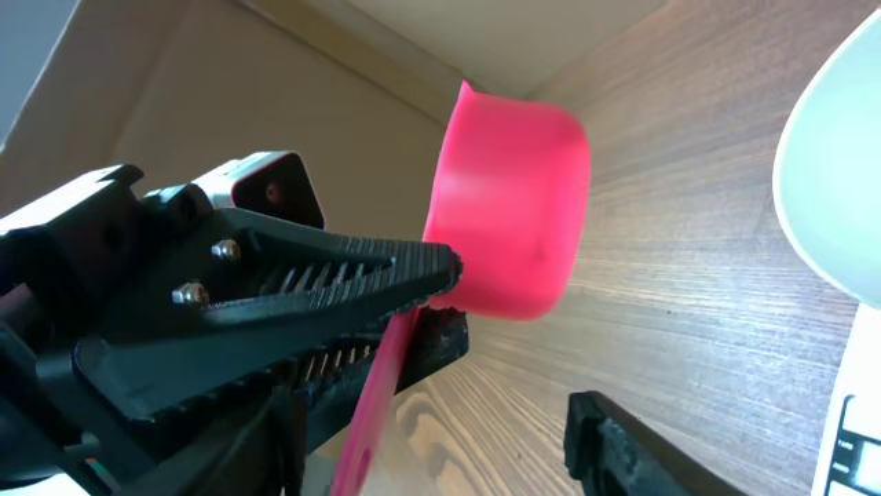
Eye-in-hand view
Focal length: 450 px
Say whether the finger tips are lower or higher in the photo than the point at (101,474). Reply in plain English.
In the photo, the finger tips appear higher than the point at (101,474).

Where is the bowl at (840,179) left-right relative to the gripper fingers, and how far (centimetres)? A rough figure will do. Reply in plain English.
For the bowl: 18 cm to the right.

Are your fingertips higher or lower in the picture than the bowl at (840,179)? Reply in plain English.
The fingertips are lower in the picture.

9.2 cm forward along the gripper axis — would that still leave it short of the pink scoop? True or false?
false

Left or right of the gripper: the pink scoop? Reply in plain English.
Going by the photo, right.

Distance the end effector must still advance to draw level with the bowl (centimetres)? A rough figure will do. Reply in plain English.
The bowl: 12 cm.

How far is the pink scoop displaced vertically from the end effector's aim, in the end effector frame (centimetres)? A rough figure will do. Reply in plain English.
3 cm up in the wrist view.

